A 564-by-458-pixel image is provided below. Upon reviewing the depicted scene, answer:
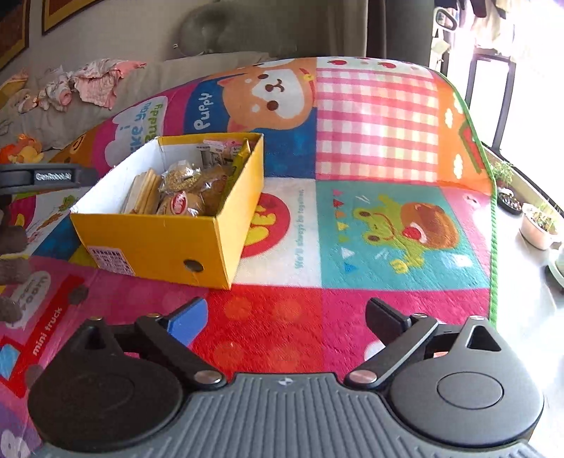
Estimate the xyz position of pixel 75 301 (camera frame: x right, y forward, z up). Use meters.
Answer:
(-0.214, 0.200, -0.066)

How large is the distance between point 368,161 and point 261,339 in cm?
28.2

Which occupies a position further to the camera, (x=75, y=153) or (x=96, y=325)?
(x=75, y=153)

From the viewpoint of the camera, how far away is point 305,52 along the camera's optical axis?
820mm

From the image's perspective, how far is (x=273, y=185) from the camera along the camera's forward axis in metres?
0.36

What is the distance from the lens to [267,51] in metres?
0.94

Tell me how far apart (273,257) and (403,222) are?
16.4 centimetres

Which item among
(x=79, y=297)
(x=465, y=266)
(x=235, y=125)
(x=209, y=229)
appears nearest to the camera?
(x=209, y=229)

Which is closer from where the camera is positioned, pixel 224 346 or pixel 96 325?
pixel 96 325

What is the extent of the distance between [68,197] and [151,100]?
0.25 m

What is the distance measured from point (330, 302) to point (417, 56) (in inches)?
35.08

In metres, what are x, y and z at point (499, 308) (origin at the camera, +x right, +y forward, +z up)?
(0.220, 0.197, -0.073)

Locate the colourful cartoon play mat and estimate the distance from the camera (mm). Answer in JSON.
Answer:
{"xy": [388, 123], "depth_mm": 337}

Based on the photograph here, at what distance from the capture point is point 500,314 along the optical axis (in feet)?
0.63

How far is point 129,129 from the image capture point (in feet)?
1.20

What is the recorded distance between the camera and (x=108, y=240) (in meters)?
0.20

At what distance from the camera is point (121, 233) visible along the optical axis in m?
0.19

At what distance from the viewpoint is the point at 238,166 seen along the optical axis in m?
0.26

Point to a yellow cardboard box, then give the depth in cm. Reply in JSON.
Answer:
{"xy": [159, 243], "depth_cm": 19.7}
